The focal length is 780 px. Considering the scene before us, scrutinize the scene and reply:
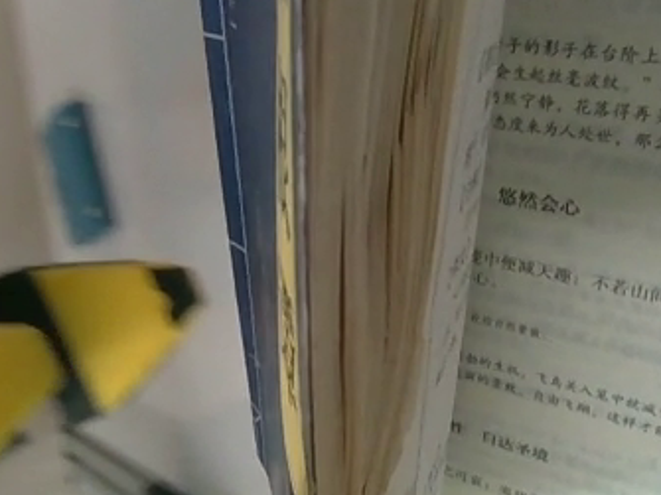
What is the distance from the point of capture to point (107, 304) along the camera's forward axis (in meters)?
0.272

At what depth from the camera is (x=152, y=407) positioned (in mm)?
622

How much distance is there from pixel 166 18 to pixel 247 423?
0.263 meters

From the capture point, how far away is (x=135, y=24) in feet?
1.753

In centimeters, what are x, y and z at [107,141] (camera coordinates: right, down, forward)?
(-17.2, -8.1, 60.5)

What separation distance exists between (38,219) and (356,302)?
2.486ft

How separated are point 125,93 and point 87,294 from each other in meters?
0.323

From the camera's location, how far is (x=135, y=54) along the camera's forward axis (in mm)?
542

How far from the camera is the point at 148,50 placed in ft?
1.720

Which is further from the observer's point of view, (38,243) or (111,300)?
(38,243)

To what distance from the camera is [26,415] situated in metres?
0.165

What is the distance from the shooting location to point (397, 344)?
0.286 feet

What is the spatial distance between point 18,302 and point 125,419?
0.424m

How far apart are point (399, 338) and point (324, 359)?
1.5 cm

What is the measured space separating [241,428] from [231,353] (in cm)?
5.2

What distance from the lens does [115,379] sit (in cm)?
27.6

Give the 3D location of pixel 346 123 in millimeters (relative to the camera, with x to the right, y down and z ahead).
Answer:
(1, -11, 71)

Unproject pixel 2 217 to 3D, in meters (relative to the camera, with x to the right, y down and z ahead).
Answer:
(-0.318, -0.028, 0.754)

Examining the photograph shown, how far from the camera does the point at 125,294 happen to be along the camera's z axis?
0.888 ft
